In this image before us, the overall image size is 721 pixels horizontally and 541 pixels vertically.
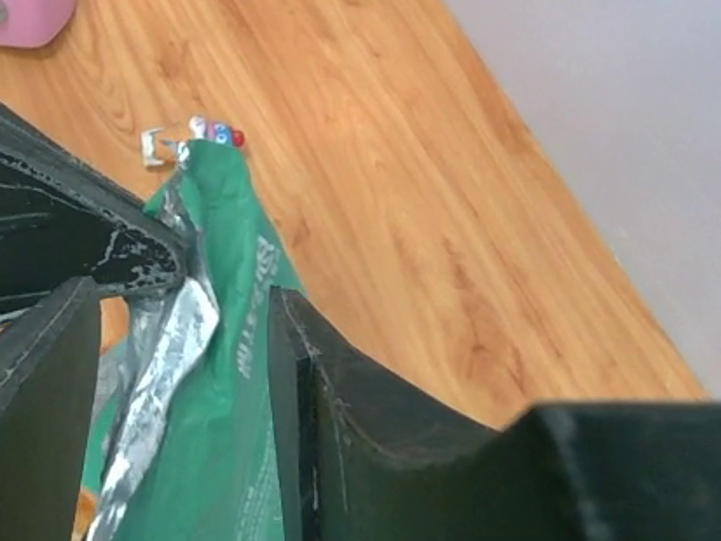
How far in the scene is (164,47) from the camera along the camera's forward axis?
0.614 metres

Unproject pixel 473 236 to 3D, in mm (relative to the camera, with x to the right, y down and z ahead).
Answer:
(88, -29, 636)

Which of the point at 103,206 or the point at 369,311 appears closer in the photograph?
the point at 103,206

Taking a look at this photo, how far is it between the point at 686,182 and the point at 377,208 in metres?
0.219

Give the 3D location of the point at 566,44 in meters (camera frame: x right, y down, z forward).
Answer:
(0.161, -0.181, 0.627)

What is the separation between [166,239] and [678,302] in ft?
1.754

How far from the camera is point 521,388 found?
0.599 metres

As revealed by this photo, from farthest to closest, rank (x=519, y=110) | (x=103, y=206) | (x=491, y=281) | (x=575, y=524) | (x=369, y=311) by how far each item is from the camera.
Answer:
(x=519, y=110), (x=491, y=281), (x=369, y=311), (x=103, y=206), (x=575, y=524)

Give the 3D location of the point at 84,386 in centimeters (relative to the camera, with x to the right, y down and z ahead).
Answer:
(-4.9, 2.1, 12.8)

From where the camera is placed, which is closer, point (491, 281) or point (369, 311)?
point (369, 311)

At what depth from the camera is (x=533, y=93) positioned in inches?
26.58

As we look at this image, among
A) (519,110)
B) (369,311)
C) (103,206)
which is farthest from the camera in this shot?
(519,110)

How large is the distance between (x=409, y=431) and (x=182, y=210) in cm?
12.4

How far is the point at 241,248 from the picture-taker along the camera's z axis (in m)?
0.192

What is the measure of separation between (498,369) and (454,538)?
56.3 centimetres

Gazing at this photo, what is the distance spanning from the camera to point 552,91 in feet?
2.155

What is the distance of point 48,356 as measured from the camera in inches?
3.89

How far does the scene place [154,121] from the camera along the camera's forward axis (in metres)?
0.585

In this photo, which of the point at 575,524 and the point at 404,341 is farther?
the point at 404,341

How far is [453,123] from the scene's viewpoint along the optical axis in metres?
0.673

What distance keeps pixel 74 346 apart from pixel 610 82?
1.847ft

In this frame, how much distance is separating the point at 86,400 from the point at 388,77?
1.911 ft

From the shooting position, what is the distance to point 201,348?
0.187 metres
